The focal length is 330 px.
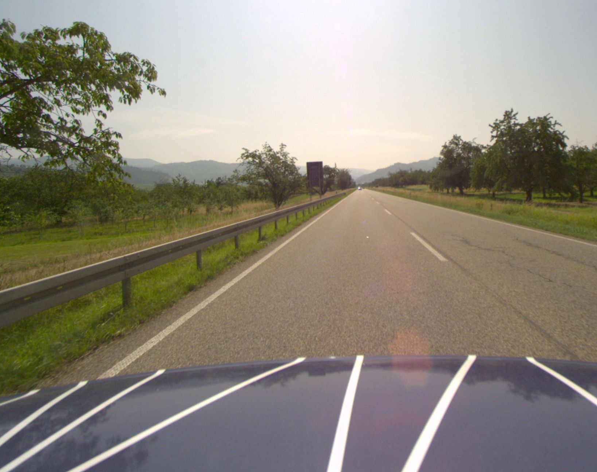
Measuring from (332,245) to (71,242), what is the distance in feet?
97.3

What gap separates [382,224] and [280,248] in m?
6.06

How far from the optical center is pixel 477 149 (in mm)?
54461

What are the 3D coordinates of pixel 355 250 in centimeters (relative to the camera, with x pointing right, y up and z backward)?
(161, -38, -887)

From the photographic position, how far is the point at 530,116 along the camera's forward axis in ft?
109

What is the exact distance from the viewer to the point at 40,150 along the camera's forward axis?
25.6 ft

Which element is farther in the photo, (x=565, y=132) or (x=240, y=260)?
(x=565, y=132)

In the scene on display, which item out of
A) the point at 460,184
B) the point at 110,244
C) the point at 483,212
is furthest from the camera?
the point at 460,184

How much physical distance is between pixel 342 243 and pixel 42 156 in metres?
7.24

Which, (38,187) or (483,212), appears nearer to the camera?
(483,212)

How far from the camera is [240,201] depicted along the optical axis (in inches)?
2171

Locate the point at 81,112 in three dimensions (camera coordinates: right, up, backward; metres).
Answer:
(-5.21, 3.10, -9.03)

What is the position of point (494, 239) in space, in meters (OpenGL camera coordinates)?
(5.90, -0.15, -9.09)

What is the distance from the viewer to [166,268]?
19.2ft

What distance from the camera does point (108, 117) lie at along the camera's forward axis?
28.3 feet

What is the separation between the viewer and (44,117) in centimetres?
738

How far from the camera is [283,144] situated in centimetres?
3216

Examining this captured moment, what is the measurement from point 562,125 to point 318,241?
135 ft

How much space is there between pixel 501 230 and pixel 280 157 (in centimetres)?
2491

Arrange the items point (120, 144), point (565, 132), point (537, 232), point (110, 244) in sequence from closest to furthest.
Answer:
point (120, 144)
point (537, 232)
point (110, 244)
point (565, 132)

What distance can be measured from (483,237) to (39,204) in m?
78.0

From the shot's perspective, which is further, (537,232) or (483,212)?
(483,212)

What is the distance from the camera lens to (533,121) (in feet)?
105
